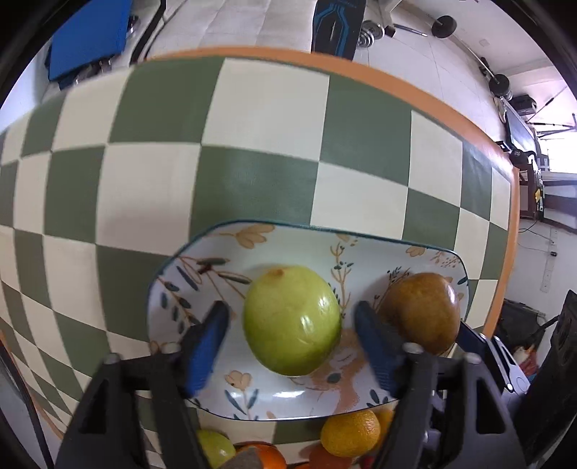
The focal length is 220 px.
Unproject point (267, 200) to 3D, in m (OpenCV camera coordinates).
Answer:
(-0.014, -0.028, 0.140)

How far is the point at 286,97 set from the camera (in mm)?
130

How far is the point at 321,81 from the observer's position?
0.13 meters

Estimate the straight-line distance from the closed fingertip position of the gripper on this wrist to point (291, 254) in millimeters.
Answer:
29

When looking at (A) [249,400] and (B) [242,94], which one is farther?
(A) [249,400]

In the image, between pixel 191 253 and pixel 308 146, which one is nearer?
pixel 191 253

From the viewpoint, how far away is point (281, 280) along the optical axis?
0.10 m

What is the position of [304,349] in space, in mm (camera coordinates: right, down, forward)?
(7, 48, 93)

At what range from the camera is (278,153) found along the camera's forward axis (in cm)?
13.6

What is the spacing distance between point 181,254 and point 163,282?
2.1cm

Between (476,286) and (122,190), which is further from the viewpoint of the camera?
(476,286)

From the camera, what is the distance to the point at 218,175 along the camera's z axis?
0.13m

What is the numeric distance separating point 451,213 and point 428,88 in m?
1.39

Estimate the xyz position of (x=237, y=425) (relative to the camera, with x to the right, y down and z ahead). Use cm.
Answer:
(-5.5, 18.8, 16.8)

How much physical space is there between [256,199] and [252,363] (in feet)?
0.39

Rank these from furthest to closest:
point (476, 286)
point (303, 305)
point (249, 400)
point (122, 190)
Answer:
point (476, 286) > point (249, 400) > point (122, 190) > point (303, 305)

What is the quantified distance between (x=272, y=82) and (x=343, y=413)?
27.5cm

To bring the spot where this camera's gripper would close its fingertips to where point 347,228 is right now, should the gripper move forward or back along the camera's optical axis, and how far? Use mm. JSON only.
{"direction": "forward", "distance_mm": 24}

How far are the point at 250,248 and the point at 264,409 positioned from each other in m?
0.13

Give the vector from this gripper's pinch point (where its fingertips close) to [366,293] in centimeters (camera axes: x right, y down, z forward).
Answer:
(5.8, 0.2, 2.6)

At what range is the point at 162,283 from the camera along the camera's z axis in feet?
0.36

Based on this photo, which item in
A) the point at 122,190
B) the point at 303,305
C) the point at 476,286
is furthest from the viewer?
the point at 476,286

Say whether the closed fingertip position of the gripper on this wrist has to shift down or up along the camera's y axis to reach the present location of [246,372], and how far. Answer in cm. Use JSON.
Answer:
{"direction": "down", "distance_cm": 6.4}

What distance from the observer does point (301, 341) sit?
9.2 centimetres

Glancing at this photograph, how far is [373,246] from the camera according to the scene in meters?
0.13

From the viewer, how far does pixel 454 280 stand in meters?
0.16

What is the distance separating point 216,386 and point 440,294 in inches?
6.81
